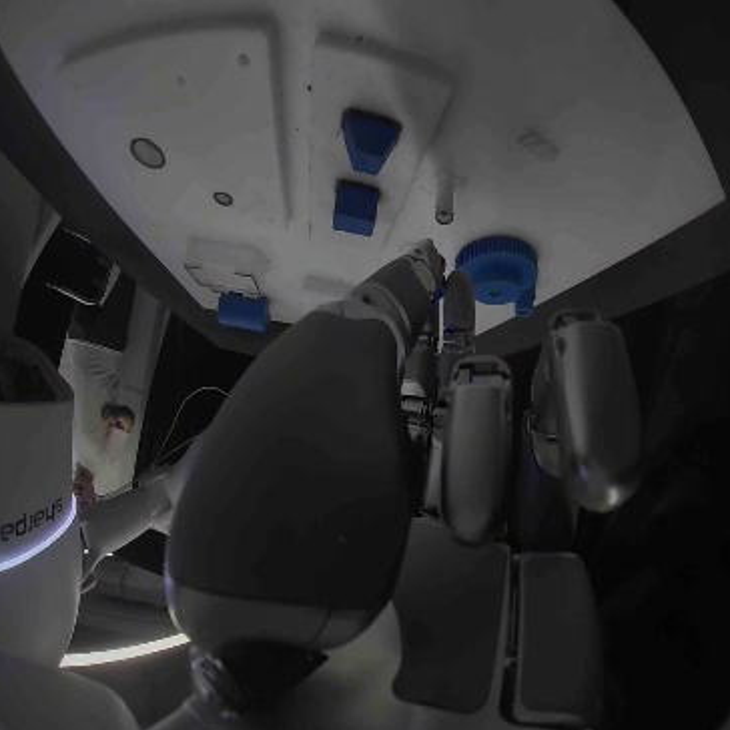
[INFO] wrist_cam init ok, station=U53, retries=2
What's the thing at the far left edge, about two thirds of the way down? It's a white rounded robot body part with dark lettering and a glowing light strip.
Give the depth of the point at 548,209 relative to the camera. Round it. about 12 centimeters
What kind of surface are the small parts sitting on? They're on a smooth pale panel or tabletop with shallow grooves and a few round holes.
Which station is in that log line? U53
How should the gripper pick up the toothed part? Grip it gently by its outer rim
